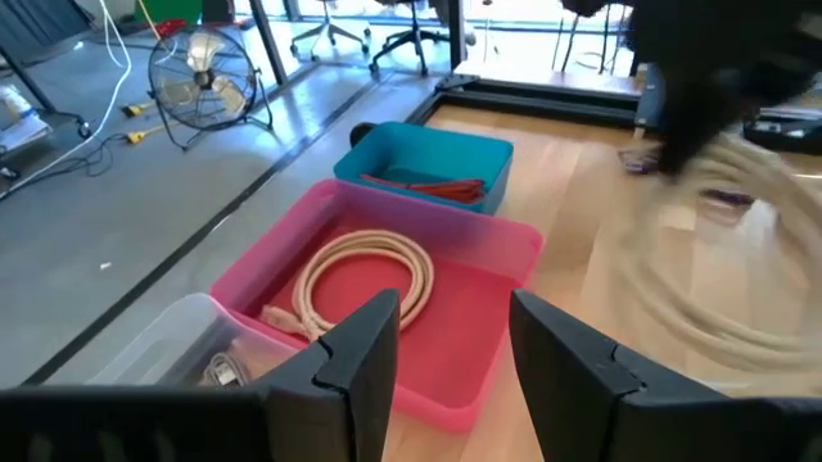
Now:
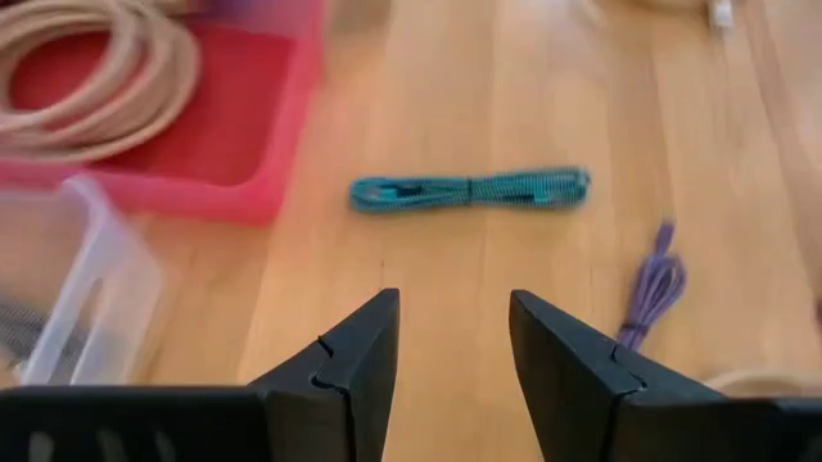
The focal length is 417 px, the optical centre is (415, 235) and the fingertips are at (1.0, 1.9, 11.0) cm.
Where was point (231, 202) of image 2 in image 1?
[448, 417]
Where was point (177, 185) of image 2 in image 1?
[413, 396]
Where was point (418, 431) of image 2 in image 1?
out of view
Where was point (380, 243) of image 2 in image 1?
out of view
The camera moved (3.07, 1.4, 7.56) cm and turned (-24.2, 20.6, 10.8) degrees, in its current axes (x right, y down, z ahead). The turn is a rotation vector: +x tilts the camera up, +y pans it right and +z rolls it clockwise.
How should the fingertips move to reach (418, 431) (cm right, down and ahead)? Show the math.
In image 1: out of view, so can't triangulate
Estimated depth ≈ 23.8 cm
Right of the camera = (x - centre x) × depth / focal length = (418 - 415) × 23.8 / 417 = 0.2 cm
Down from the camera = (y - centre y) × depth / focal length = (431 - 235) × 23.8 / 417 = 11.2 cm
From the fingertips = (right, down, depth) - fingertips = (0.2, 11.2, 23.8) - (1.0, 1.9, 11.0) = (-0.8, 9.3, 12.8) cm
Would closing now pinch that exact spot? no
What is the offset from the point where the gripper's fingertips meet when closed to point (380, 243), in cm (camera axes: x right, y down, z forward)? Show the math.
In image 1: out of view, so can't triangulate
Estimated depth ≈ 27.9 cm
Right of the camera = (x - centre x) × depth / focal length = (380 - 415) × 27.9 / 417 = -2.3 cm
Down from the camera = (y - centre y) × depth / focal length = (243 - 235) × 27.9 / 417 = 0.5 cm
From the fingertips = (right, down, depth) - fingertips = (-2.3, 0.5, 27.9) - (1.0, 1.9, 11.0) = (-3.3, -1.4, 16.9) cm
Would closing now pinch that exact spot? no
